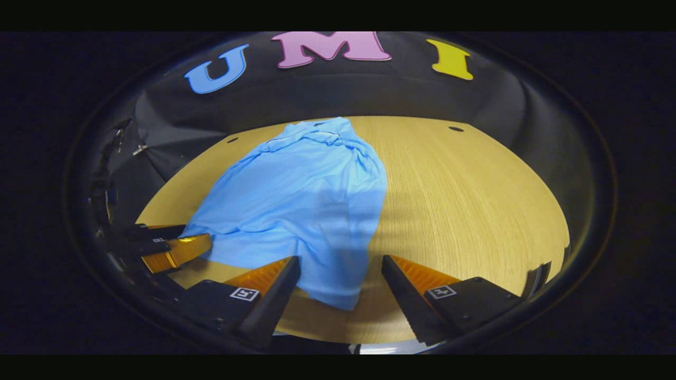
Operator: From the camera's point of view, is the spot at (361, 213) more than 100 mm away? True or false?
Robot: true
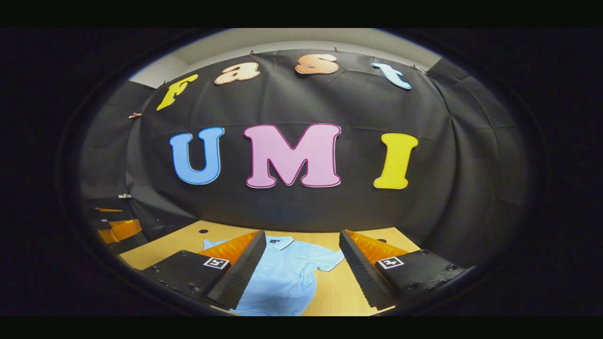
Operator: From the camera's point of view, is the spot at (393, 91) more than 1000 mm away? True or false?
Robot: false
